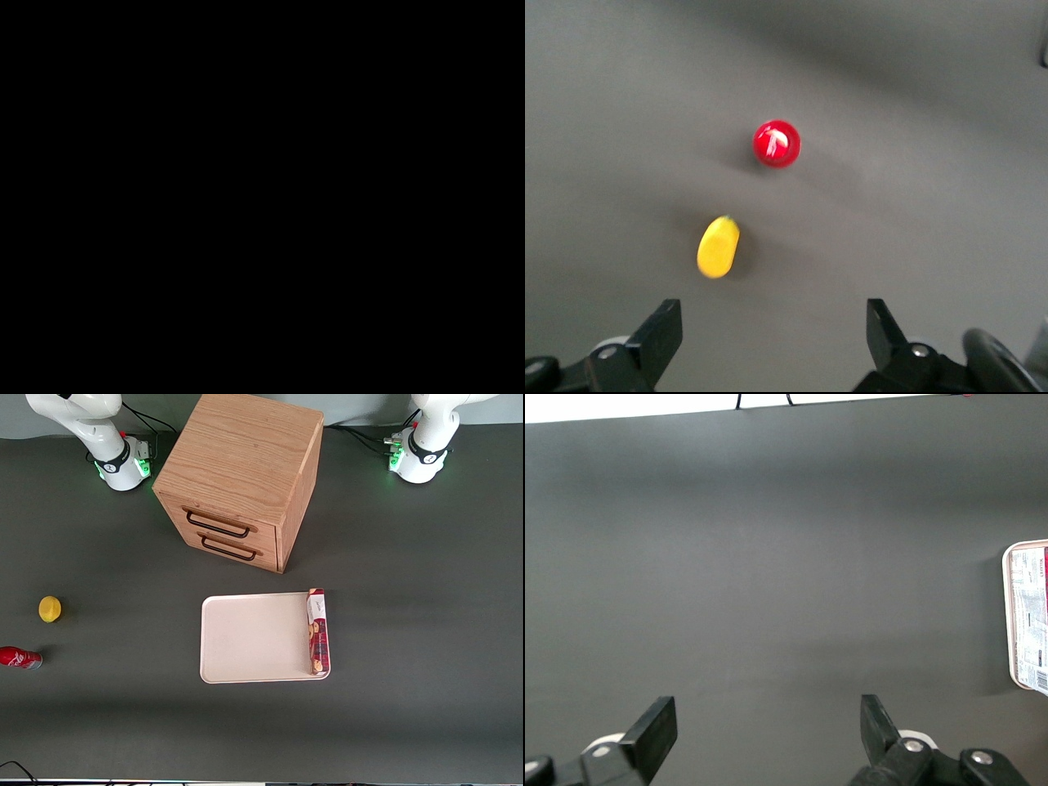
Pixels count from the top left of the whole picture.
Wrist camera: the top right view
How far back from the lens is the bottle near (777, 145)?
0.315m
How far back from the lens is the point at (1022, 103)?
0.445m
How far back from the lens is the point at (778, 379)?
0.476m
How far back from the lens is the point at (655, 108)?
0.421m
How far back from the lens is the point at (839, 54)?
0.427m
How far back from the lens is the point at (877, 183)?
0.449m
